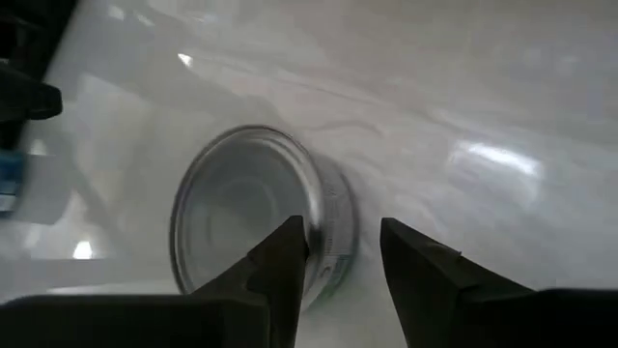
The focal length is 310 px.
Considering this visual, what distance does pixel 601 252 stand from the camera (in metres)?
0.10

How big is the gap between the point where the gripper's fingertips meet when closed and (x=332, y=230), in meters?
0.01

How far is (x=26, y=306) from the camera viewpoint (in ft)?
0.12

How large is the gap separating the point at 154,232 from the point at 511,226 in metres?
0.21

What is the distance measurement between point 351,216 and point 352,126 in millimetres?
44

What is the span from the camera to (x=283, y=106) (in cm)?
17.7

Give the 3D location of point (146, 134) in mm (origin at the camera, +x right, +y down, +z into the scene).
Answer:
(-130, -31, 241)

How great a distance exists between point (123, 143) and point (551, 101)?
0.28m

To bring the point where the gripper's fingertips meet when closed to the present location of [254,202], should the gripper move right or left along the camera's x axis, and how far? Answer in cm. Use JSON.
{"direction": "left", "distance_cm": 3.4}

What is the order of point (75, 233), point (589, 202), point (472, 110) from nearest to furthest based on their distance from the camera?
1. point (589, 202)
2. point (472, 110)
3. point (75, 233)

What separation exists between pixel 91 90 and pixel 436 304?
0.36m

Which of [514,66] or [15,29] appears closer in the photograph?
[514,66]

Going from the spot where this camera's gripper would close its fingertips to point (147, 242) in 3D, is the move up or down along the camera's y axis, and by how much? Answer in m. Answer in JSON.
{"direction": "down", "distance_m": 0.027}

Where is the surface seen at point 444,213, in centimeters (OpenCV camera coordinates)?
(5.2, 1.5, 12.3)

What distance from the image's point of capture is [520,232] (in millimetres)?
110

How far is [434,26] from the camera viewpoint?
0.464 ft

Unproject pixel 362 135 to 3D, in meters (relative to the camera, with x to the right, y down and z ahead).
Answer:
(0.023, -0.019, 0.148)

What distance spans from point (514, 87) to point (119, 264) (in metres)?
0.26

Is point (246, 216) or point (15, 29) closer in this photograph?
point (246, 216)

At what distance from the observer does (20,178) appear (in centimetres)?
33.8

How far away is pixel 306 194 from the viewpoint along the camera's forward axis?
11.3 centimetres

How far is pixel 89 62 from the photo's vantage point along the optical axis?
0.32 metres

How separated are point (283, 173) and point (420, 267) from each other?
62mm

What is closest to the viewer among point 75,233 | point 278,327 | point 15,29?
point 278,327

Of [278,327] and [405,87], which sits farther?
[405,87]

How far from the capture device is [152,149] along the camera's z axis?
0.23m

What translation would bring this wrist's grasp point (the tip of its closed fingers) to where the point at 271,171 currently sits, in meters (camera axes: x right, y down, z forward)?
(-0.027, -0.020, 0.013)
